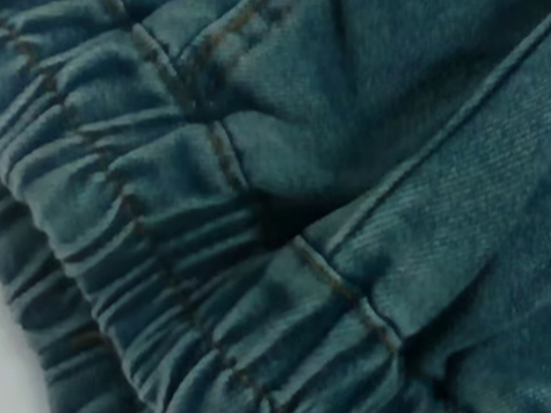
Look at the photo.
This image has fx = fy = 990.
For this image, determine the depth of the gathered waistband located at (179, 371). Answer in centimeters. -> Looks like 20.3 cm.
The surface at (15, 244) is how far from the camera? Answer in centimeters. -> The surface at (15, 244) sits about 22.1 cm away.
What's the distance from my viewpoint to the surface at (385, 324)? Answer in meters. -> That's 0.205 m.
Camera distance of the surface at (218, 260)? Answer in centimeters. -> Roughly 21.4 cm from the viewpoint.
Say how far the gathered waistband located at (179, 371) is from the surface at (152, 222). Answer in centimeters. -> Roughly 3.2 cm.
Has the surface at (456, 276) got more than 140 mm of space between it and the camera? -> yes
